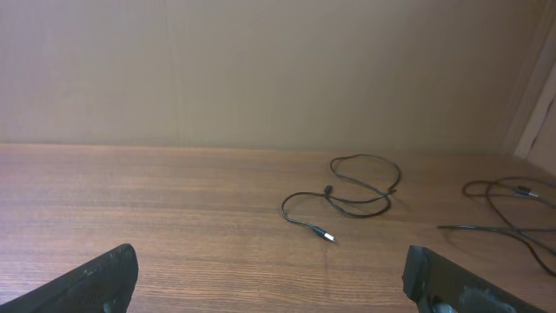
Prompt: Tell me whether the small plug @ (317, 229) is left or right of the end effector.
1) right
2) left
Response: 1

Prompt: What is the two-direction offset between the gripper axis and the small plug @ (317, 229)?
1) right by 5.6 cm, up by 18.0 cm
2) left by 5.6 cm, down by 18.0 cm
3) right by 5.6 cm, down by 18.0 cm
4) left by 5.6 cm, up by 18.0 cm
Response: 3

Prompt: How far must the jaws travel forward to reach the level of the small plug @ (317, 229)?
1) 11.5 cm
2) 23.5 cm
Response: 2

